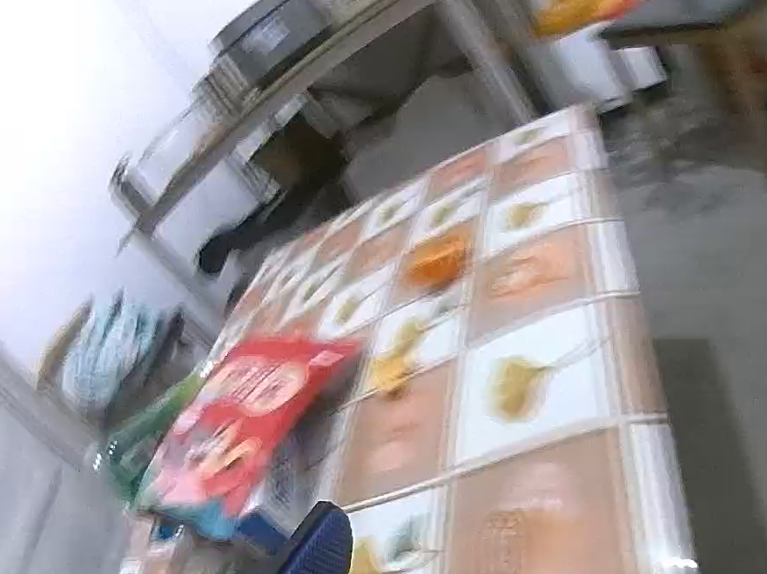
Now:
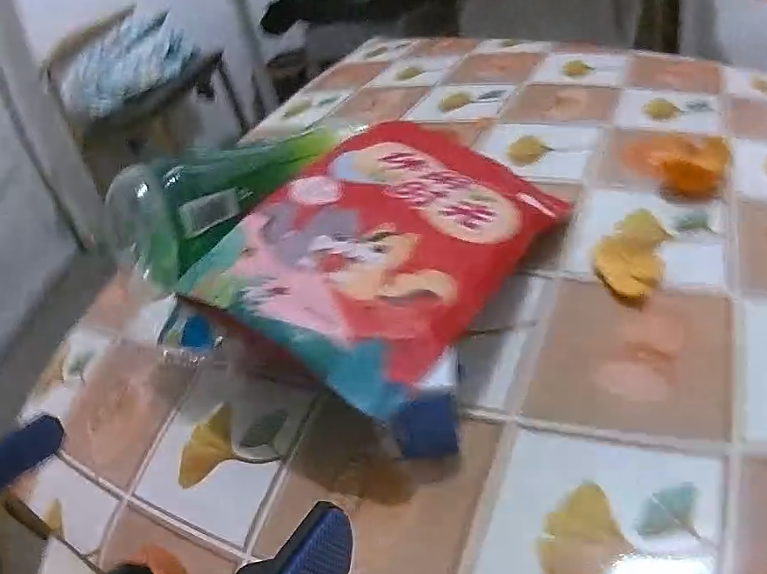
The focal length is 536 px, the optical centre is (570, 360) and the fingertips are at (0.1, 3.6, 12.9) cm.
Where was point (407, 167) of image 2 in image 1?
[239, 376]
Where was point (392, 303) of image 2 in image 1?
[226, 470]
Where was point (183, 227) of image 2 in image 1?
[126, 473]
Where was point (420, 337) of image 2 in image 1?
[239, 484]
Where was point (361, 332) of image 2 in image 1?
[210, 494]
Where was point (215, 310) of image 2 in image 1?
[152, 512]
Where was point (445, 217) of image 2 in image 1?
[257, 400]
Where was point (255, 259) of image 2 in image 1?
[161, 475]
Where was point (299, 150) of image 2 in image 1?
[183, 392]
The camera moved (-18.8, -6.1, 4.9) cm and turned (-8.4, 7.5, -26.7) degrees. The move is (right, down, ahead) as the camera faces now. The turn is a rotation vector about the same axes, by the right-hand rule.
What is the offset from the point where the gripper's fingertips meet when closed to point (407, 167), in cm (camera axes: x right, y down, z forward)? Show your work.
In image 1: (239, 376)
Lens distortion: too large to triangulate
Estimated depth ~ 27.4 cm
Right of the camera ~ -9.1 cm
Down from the camera ~ -10.7 cm
Offset = (right, down, depth) - fingertips = (-9.1, -10.7, 27.4) - (0.1, 3.6, 12.9) = (-9.2, -14.3, 14.5) cm
If I closed now, would that point be between the fingertips? no
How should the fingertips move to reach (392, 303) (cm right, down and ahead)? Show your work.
In image 1: (226, 470)
Lens distortion: too large to triangulate
Estimated depth ~ 21.2 cm
Right of the camera ~ -7.4 cm
Down from the camera ~ -2.3 cm
Offset = (right, down, depth) - fingertips = (-7.4, -2.3, 21.2) - (0.1, 3.6, 12.9) = (-7.5, -5.9, 8.3) cm
If I closed now, would that point be between the fingertips? no
